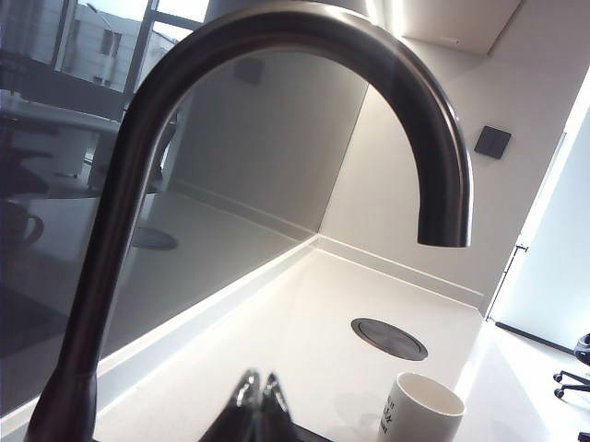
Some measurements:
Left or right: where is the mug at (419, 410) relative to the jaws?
Right.

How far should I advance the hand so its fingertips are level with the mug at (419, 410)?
~25.2 centimetres.

